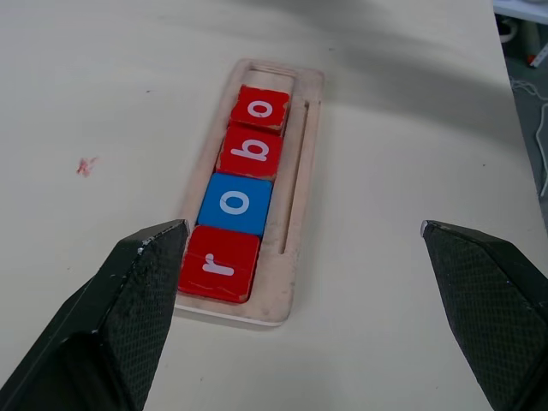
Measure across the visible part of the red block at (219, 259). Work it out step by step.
Actual span ~ 3.1 cm
Endpoints: (212, 297), (225, 230)
Apparent span = sqrt((225 - 212)**2 + (297 - 230)**2) = 68 px
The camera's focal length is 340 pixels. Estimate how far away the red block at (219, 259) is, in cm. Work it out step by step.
Distance = focal length * actual span / apparent span = 340 * 3.1 / 68 = 15.5 cm
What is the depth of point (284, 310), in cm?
14.5
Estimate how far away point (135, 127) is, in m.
0.188
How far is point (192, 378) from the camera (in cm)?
12.9
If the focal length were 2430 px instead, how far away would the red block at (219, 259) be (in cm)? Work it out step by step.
Distance = focal length * actual span / apparent span = 2430 * 3.1 / 68 = 110.8 cm
